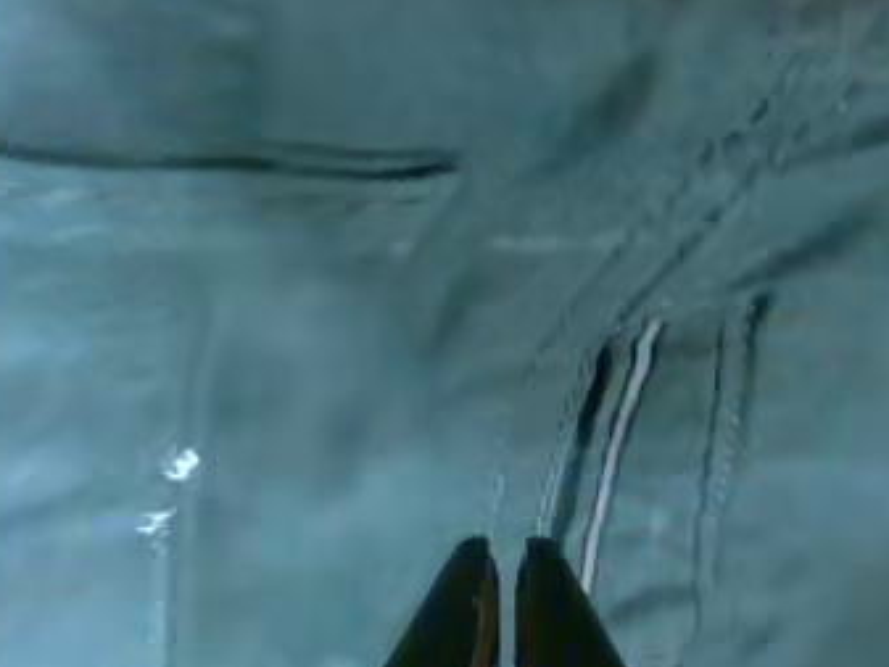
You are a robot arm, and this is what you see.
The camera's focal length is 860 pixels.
**Question:** Fingertips: closer than 0.05 meters to the dark fabric near 779,196?
**Answer:** no

